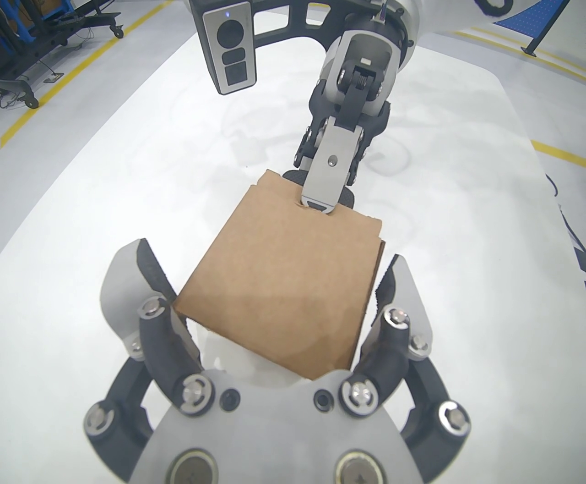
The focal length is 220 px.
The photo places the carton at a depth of 4.6 in.
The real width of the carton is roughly 3.2 in.
